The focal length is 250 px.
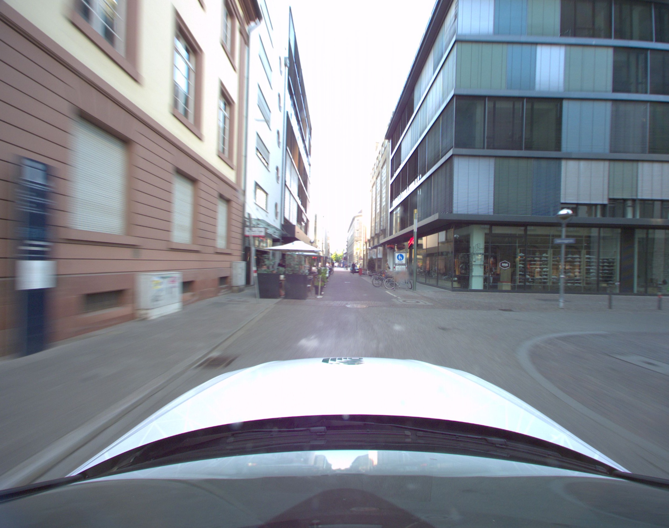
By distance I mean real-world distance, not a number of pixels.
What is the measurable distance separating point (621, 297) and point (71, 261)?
828 inches

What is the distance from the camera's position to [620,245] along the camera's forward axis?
557 inches

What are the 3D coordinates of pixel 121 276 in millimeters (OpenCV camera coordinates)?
(-4752, 301, 5478)

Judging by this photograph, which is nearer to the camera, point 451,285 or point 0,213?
point 0,213

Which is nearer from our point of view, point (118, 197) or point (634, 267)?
point (118, 197)

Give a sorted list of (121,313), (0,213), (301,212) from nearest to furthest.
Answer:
(0,213) < (121,313) < (301,212)

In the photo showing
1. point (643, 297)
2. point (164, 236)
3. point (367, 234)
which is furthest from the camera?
point (367, 234)

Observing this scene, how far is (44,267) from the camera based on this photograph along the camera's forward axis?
12.5 feet

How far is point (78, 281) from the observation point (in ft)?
14.9

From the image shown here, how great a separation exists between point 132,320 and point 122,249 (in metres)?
1.61

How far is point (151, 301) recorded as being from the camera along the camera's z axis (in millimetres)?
5922

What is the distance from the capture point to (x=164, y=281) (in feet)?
20.9

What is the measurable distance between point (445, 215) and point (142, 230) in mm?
12606

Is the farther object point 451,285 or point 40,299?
point 451,285

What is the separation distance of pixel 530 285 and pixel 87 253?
2056 centimetres

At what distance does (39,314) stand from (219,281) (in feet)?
21.5

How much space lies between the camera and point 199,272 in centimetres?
856

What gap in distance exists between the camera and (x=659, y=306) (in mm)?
10596

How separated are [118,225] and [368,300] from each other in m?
8.17

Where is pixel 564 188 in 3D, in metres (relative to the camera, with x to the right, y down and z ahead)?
(12.43, -4.02, 13.81)

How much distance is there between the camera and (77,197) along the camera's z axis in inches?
182

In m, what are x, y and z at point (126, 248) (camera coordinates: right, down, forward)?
(-4.79, -0.31, 5.63)

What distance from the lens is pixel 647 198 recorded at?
45.5ft
